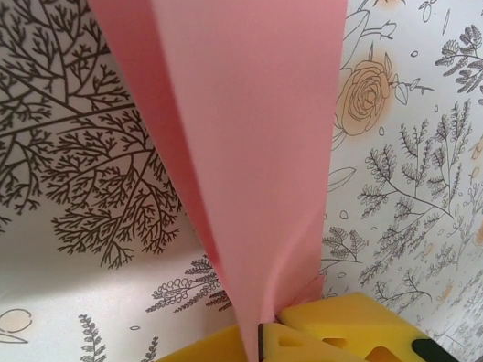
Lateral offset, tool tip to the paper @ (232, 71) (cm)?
0.6 to the left
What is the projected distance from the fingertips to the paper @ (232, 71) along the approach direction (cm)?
1.8
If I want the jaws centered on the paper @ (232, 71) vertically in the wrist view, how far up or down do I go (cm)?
6.5 up
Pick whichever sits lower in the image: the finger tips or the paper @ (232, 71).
the finger tips
